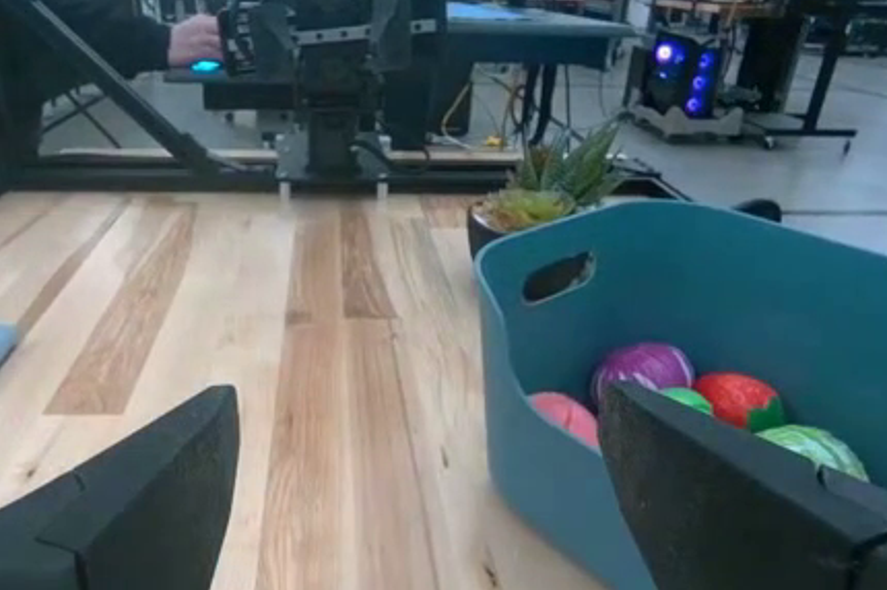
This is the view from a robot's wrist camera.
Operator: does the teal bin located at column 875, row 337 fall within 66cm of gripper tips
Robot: Yes.
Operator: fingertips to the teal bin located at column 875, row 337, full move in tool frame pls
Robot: Right 24.3cm; down 7.9cm; forward 20.0cm.
